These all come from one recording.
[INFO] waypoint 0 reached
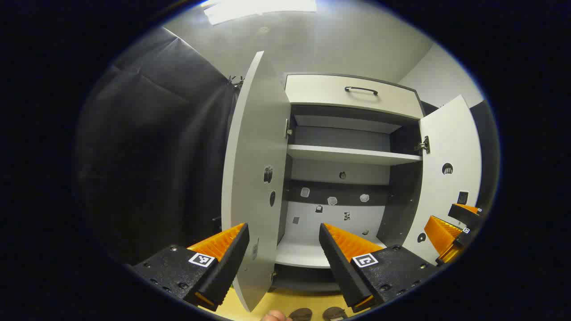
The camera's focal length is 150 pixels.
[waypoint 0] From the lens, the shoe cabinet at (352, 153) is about 35.3 centimeters away.
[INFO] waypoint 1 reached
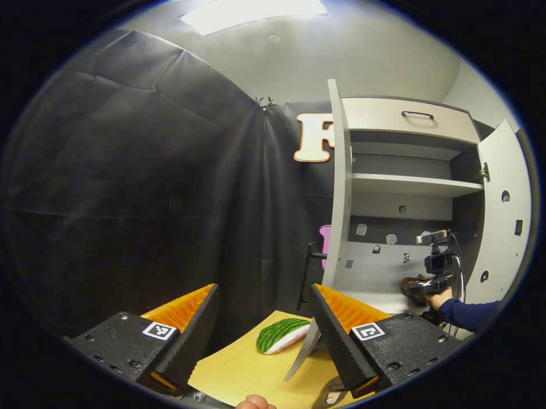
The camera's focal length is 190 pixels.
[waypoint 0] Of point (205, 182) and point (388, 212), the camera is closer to point (388, 212).
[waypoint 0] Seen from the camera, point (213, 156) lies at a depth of 71.9 centimeters.
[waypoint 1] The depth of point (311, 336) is 22.4 centimeters.
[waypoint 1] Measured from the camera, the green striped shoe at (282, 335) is 55.8 centimeters away.
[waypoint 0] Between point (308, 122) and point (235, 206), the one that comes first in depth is point (235, 206).
